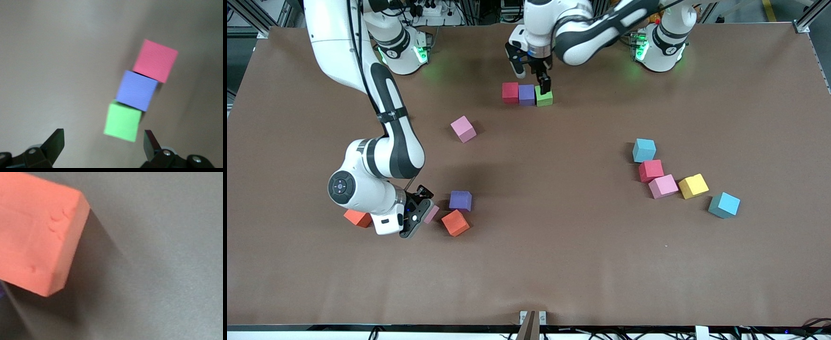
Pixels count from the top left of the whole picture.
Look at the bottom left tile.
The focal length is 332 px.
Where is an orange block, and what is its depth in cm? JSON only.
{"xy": [21, 228], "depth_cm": 18.5}
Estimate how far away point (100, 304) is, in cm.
23.9
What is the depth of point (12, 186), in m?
0.185
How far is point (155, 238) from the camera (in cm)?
23.1
